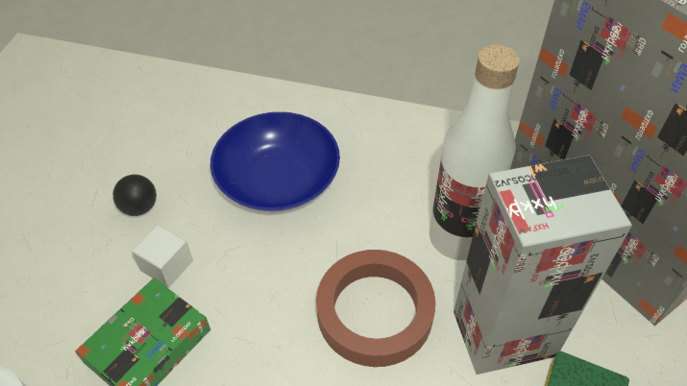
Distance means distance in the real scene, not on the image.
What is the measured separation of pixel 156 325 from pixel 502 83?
0.36m

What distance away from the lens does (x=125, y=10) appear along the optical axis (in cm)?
228.0

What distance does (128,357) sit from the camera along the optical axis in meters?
0.57

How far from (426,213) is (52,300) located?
1.229ft

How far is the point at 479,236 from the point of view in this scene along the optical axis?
506 mm

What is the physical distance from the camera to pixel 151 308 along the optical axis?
0.60 m

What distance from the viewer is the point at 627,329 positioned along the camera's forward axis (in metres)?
0.61

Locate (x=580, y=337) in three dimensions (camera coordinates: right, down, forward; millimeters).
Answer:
(214, 131, 606)

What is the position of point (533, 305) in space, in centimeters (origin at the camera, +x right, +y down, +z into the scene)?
(14.1, 8.4, 49.8)

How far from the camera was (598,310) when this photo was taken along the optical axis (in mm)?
623

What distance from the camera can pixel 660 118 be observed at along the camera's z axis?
1.617ft

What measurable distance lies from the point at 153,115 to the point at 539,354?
49.8cm

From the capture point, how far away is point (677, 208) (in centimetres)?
52.1

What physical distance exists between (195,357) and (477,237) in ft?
0.90

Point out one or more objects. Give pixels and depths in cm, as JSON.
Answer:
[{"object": "bowl", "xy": [275, 161], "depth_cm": 73.2}, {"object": "box", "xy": [143, 341], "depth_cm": 57.8}]
